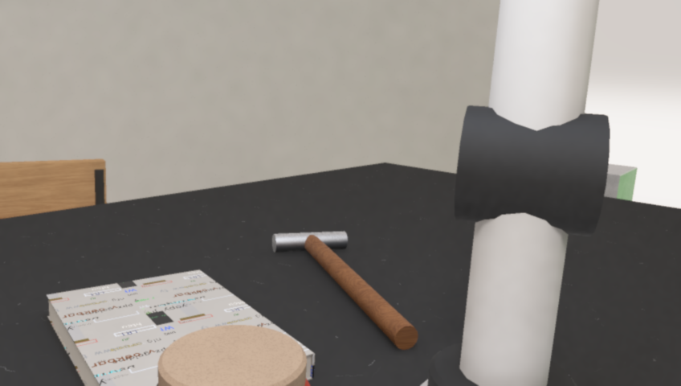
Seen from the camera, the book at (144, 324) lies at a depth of 51 centimetres.
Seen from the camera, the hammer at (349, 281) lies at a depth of 66 centimetres.
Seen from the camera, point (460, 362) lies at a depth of 44 centimetres.
